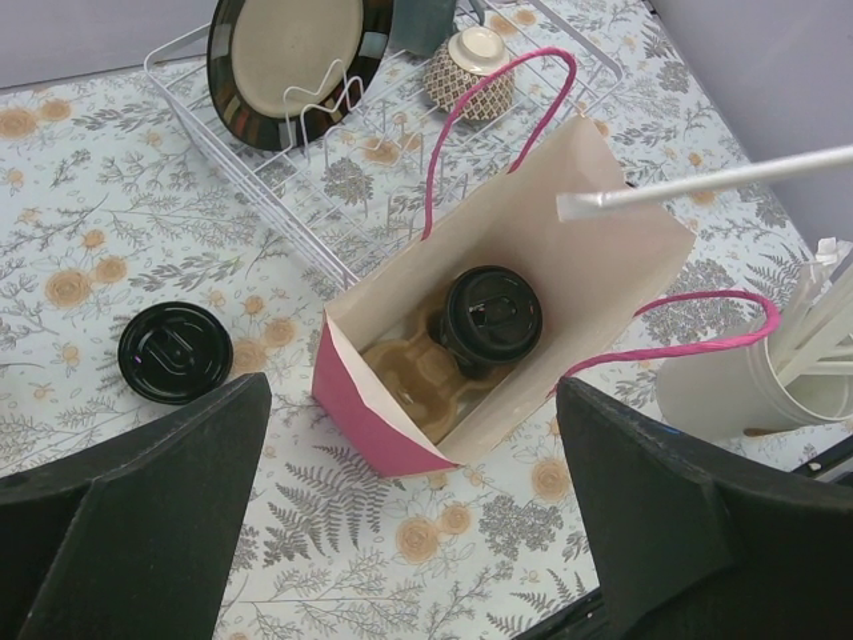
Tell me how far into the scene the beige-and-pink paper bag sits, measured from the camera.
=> 16.0 inches
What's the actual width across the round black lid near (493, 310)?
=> 3.2 inches
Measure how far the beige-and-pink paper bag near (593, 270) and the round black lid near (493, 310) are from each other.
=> 3.5 inches
